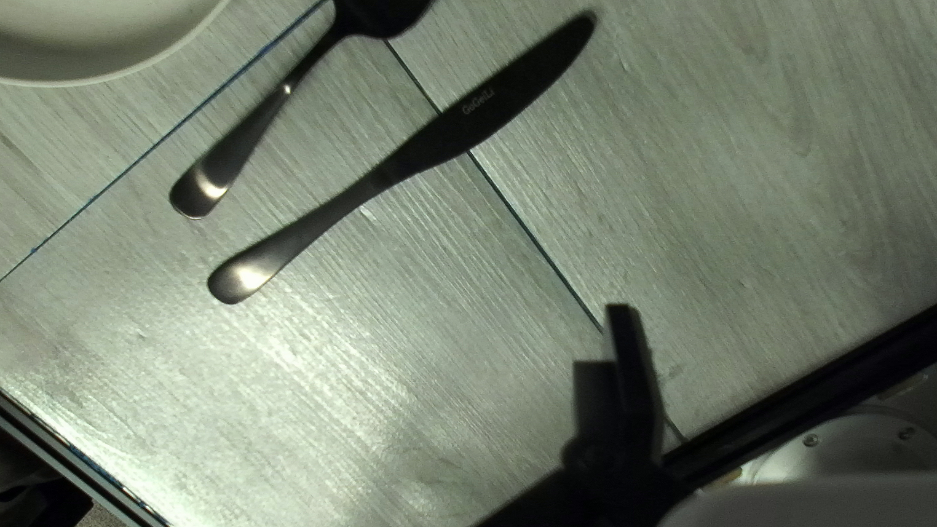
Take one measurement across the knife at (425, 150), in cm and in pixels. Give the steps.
True size ≈ 24.0 cm
Edge pixels: (216, 297), (590, 36)
Size in pixels = √((590 − 216)² + (297 − 36)²) = 456 px
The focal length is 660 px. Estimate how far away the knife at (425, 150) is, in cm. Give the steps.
Distance from the camera = focal length × true size / size in pixels = 660 × 24.0 / 456 = 34.7 cm
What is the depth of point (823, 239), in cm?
35.2
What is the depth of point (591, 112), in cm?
32.1
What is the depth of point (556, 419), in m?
0.399
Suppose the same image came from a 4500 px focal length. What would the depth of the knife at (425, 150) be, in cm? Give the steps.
Distance from the camera = focal length × true size / size in pixels = 4500 × 24.0 / 456 = 236.8 cm
